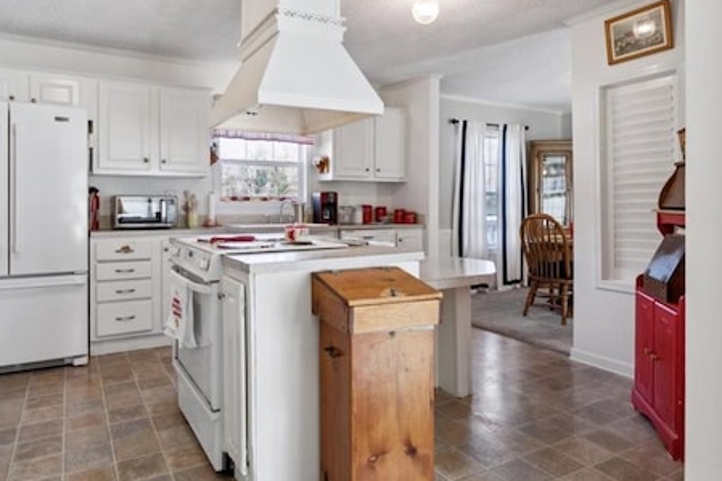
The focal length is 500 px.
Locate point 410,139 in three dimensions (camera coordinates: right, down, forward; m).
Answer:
(0.56, -1.15, 5.55)

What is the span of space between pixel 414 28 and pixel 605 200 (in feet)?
6.21

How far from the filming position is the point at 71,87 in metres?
3.80

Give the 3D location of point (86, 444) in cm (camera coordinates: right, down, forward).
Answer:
(-134, 98, 243)

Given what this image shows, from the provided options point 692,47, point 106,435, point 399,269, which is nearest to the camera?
point 692,47

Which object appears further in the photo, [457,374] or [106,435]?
[457,374]

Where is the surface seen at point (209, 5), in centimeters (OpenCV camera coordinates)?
(-102, -159, 322)

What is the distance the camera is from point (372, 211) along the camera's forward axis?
18.6 ft

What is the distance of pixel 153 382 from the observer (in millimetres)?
3275

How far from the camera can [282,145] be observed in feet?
17.0

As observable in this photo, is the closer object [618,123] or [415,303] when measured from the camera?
[415,303]

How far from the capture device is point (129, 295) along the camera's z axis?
12.7 ft

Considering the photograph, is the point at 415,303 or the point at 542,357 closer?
the point at 415,303

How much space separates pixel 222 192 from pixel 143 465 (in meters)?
3.07

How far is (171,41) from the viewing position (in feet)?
13.0

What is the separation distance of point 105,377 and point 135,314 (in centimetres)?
65

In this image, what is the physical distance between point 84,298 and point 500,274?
493 cm

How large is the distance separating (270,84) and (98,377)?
2430 mm

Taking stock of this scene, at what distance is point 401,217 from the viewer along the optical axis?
5455 millimetres

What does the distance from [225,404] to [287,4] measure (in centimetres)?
185

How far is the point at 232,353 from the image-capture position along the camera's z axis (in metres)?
1.96

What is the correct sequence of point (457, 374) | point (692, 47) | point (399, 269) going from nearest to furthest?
point (692, 47) < point (399, 269) < point (457, 374)

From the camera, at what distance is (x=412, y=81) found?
5.43 m
